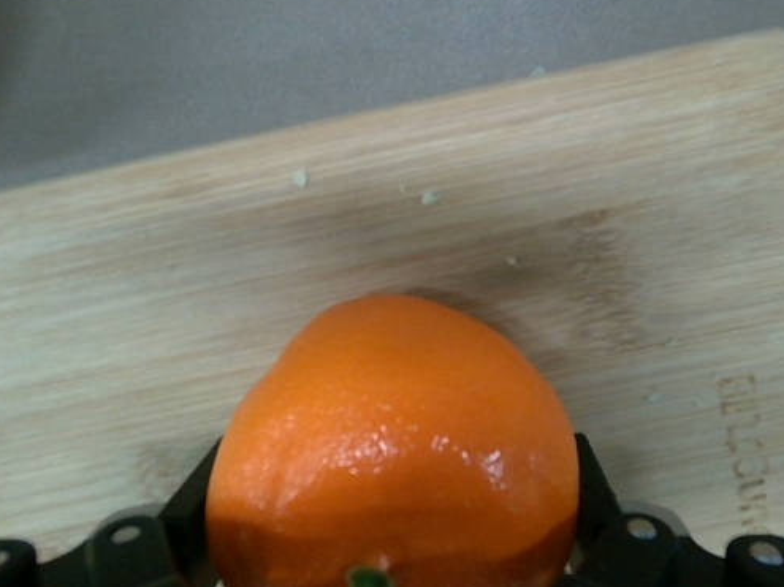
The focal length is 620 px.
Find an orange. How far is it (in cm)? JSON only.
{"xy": [396, 461], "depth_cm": 10.5}
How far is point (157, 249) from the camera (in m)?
0.152
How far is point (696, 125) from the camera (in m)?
0.147
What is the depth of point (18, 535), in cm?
16.2
